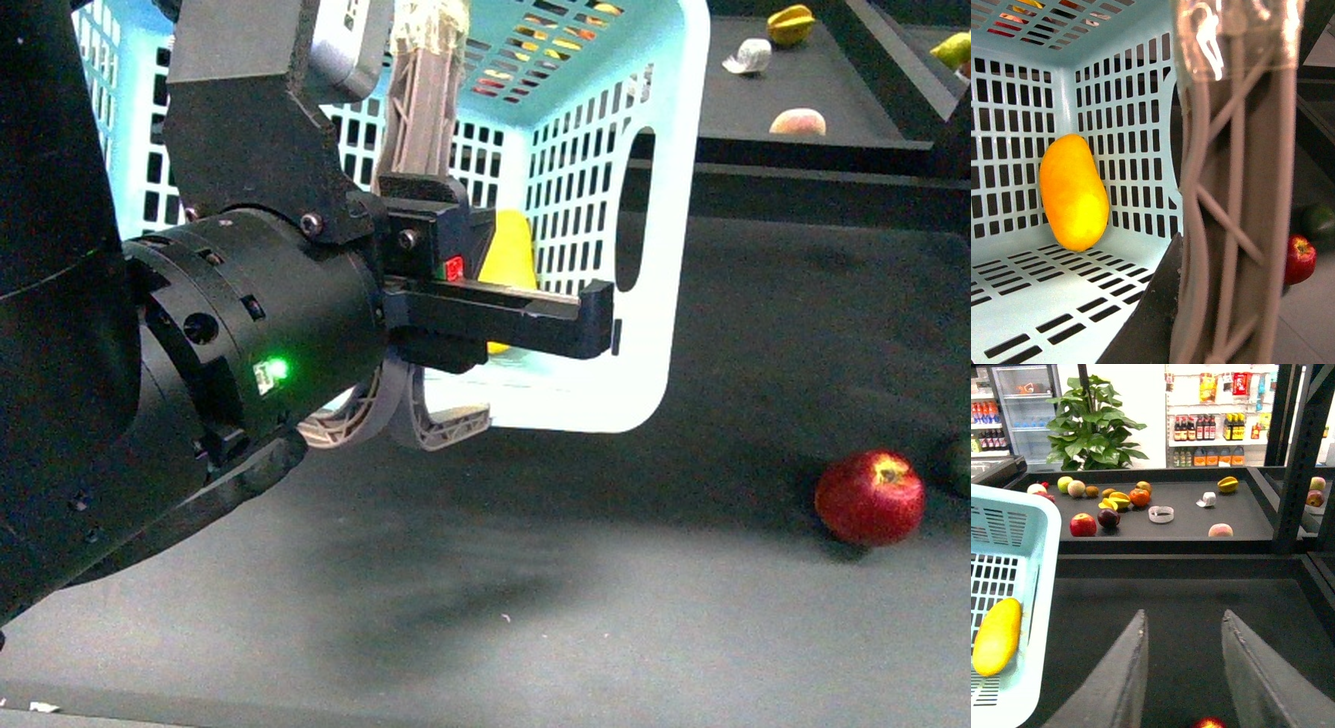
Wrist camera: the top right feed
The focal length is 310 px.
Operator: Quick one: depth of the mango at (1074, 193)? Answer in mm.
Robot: Approximately 288 millimetres
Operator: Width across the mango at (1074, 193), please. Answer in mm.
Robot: Approximately 60 millimetres
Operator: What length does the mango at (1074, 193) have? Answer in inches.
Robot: Approximately 4.3 inches
